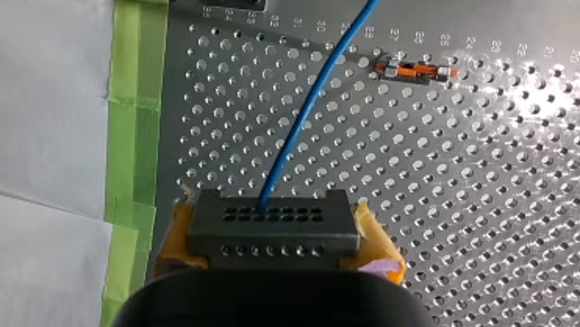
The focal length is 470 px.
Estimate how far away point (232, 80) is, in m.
0.416
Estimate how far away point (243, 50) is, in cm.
41.0
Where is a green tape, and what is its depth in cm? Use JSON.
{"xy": [141, 10], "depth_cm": 41.6}
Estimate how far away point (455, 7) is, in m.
0.377
